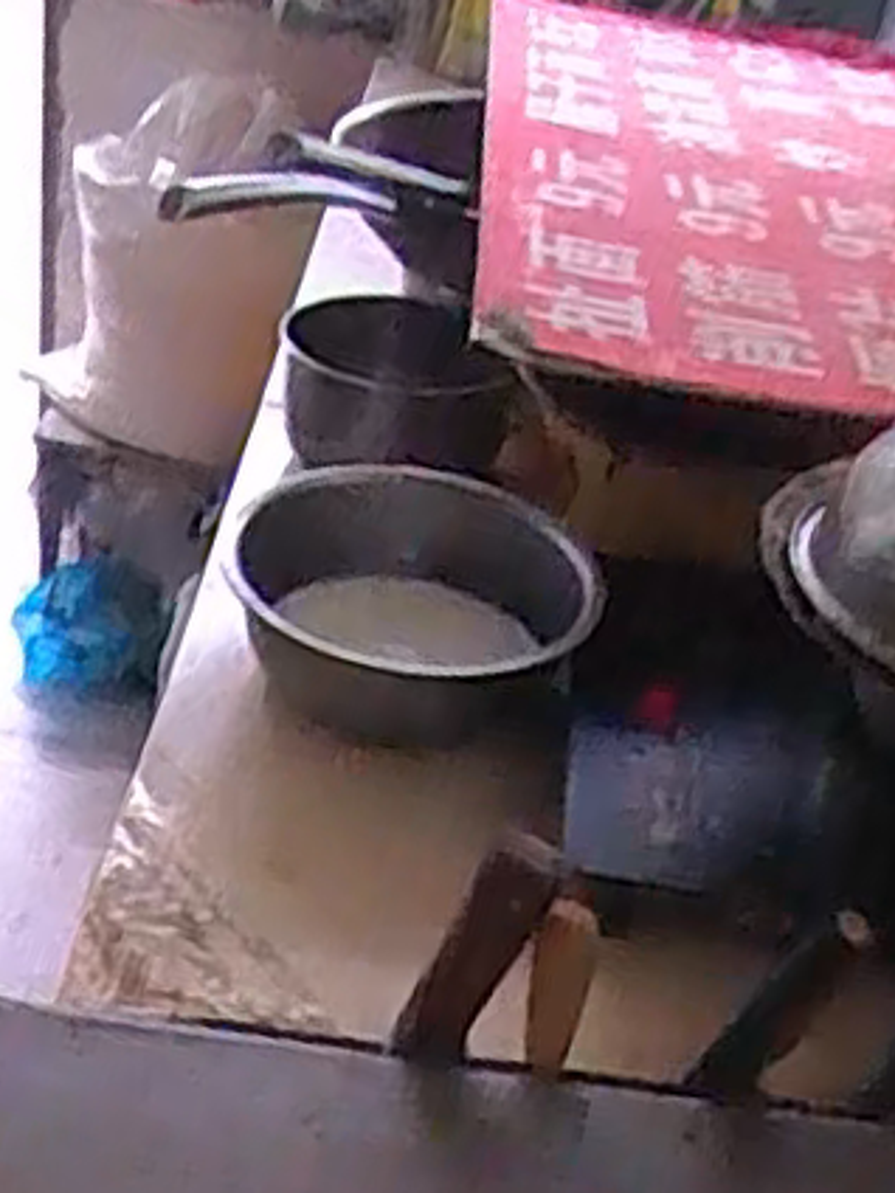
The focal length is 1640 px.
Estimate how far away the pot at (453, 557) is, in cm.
92.1
